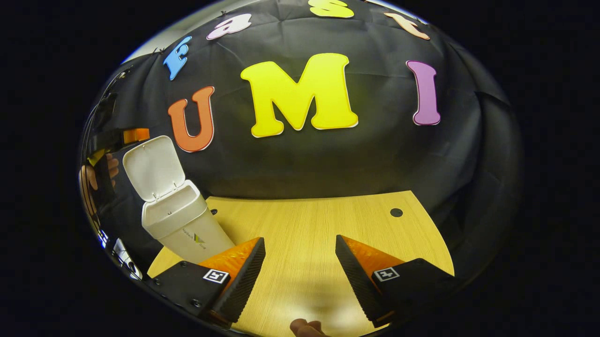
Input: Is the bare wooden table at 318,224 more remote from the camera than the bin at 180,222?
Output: yep
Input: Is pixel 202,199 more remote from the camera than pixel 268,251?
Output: nope
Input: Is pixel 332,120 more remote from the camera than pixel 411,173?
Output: nope
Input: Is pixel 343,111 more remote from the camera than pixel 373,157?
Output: nope
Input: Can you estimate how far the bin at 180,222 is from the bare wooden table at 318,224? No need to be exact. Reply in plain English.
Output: Approximately 455 mm.
